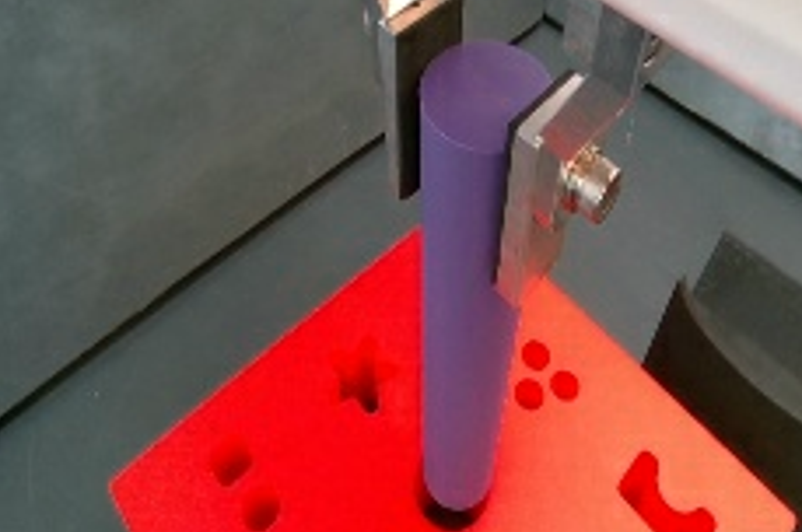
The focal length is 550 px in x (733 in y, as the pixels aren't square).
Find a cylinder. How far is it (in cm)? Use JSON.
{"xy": [471, 96], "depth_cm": 13.4}
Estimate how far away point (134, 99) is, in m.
0.349
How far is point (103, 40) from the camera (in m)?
0.340
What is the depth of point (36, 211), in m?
0.320
